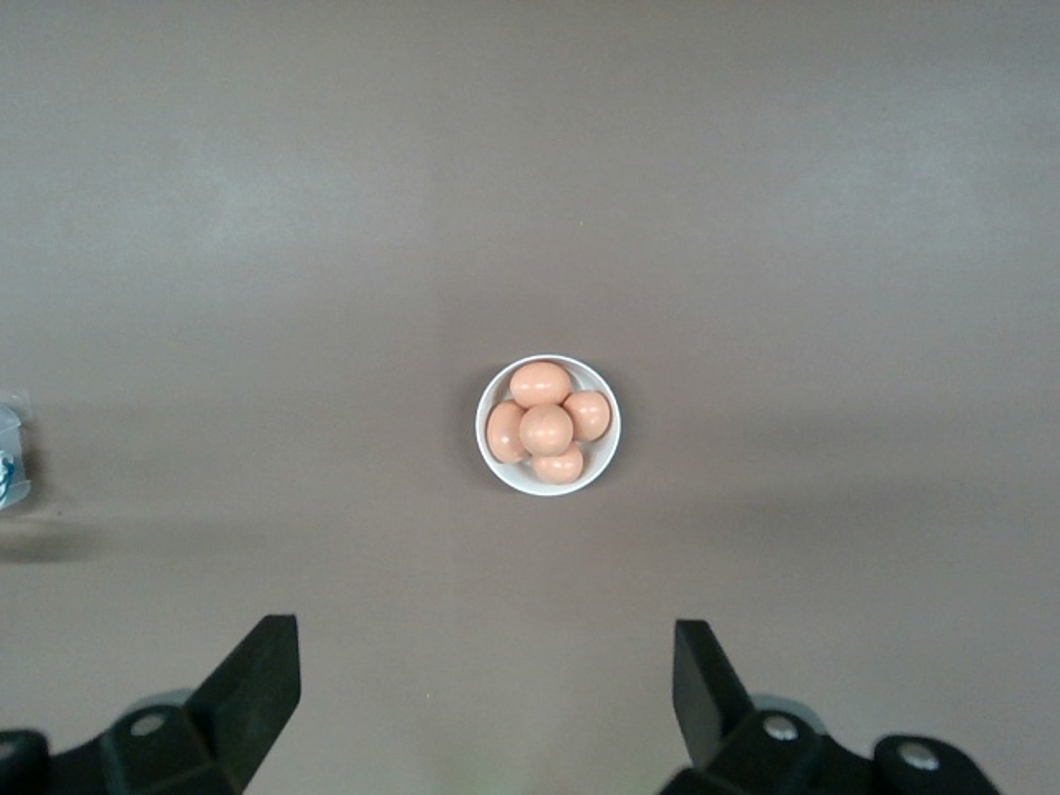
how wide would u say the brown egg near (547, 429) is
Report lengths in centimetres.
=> about 4.3 centimetres
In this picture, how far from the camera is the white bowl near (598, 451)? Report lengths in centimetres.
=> about 54.4 centimetres
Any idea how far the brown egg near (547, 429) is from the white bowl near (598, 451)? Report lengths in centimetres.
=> about 6.2 centimetres
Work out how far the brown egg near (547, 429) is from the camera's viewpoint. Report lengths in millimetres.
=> about 506 millimetres
